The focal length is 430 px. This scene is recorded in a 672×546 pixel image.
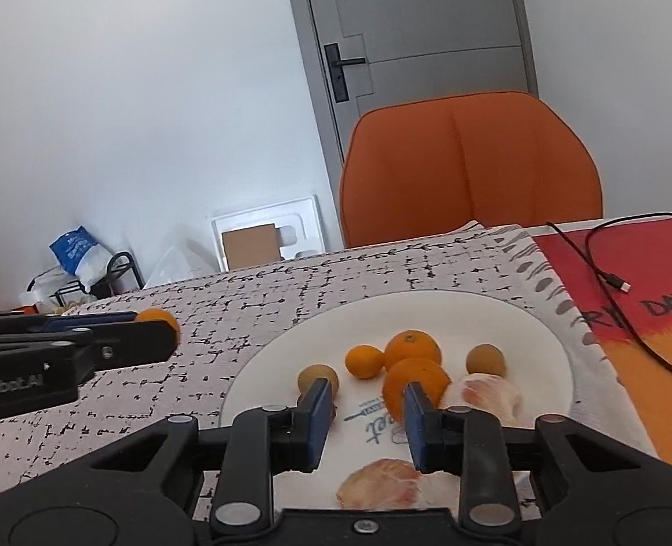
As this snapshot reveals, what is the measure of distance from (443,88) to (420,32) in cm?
24.2

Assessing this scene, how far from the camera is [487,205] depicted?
75.9 centimetres

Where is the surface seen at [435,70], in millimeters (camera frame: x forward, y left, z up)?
(1500, -368, 779)

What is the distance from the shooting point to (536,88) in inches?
57.92

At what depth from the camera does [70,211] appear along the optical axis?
6.147ft

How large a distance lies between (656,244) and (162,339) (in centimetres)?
47.9

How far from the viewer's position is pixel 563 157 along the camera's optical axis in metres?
0.677

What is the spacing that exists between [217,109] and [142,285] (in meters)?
0.911

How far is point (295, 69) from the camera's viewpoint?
155.2cm

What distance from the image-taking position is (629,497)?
0.050 metres

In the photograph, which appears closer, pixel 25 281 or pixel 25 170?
pixel 25 170

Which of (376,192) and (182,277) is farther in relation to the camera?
(182,277)

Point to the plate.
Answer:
[545,344]

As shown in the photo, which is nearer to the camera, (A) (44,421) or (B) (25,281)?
(A) (44,421)

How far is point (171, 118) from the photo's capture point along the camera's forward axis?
5.466ft

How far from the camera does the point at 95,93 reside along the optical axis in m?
1.627

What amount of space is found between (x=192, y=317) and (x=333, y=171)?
1.324 meters

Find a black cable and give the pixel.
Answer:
(663, 360)

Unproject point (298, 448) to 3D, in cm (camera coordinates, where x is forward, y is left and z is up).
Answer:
(9.0, 0.9, -3.9)
